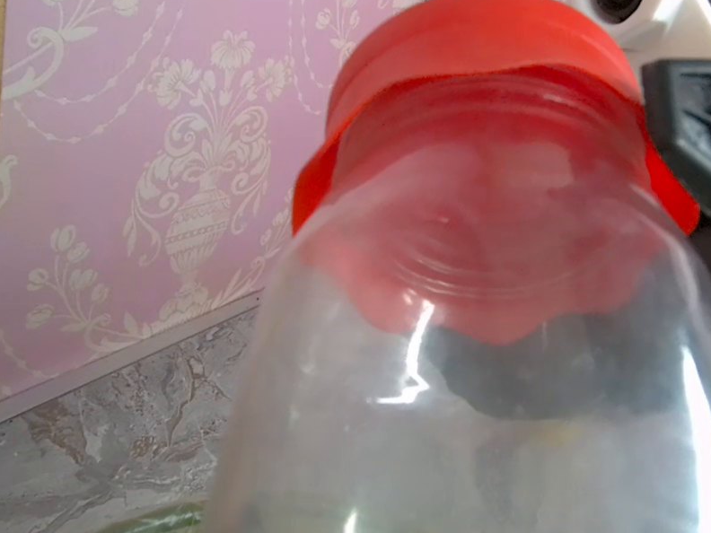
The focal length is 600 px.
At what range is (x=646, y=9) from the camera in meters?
0.17

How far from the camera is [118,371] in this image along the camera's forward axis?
685 millimetres

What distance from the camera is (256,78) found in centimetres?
66.3

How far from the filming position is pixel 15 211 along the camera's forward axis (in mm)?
556

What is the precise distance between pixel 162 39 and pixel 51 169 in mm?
136

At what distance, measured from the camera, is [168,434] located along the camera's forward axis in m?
0.63

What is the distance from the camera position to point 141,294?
28.01 inches

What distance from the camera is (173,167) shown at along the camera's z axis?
0.65m

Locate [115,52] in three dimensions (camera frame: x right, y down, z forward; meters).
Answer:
(-0.193, -0.171, 0.539)

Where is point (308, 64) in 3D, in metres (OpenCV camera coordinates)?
(-0.049, -0.224, 0.712)

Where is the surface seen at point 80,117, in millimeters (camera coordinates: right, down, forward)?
(-219, -121, 549)

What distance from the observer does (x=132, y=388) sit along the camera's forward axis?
2.200 ft

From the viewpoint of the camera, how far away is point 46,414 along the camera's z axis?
24.66 inches
